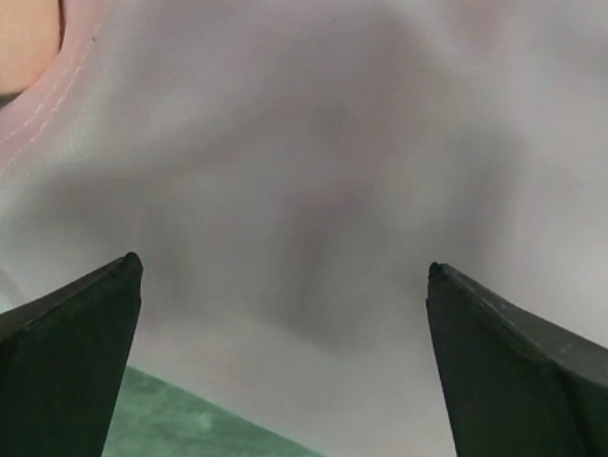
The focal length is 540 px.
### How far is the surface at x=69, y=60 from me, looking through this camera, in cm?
13.0 centimetres

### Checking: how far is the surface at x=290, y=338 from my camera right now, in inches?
7.4 inches

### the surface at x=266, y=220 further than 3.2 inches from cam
yep

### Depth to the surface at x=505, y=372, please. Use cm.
9.2 centimetres

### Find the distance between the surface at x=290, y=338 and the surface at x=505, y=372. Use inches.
4.1 inches

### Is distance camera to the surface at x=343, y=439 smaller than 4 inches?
nope

